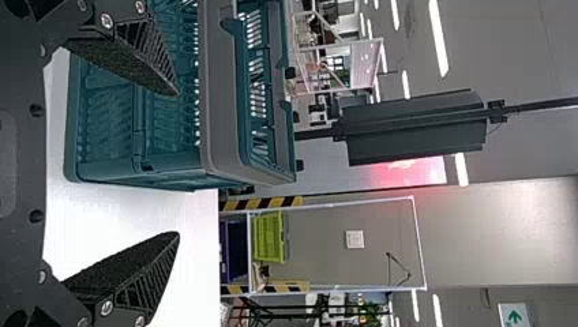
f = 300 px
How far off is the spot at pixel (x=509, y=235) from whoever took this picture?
Approximately 2.00 m.
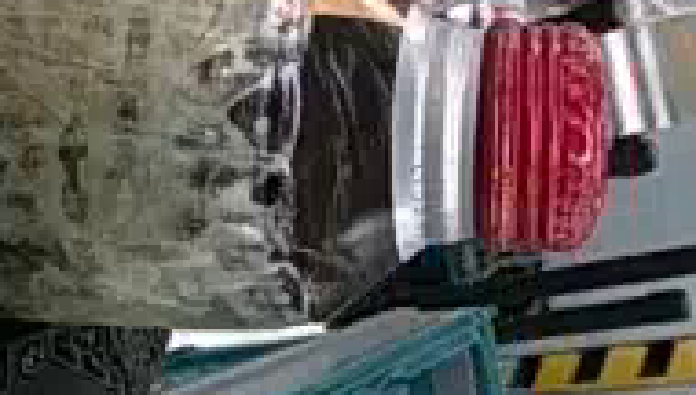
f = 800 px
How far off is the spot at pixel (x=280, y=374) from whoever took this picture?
Approximately 0.37 m.
